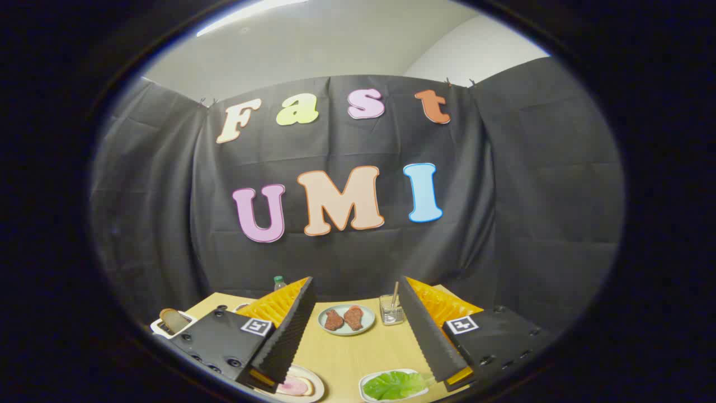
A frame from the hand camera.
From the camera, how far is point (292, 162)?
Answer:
82.8cm
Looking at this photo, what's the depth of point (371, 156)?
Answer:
85.3cm
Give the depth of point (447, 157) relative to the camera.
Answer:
87.1cm
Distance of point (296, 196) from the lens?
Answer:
82.4cm
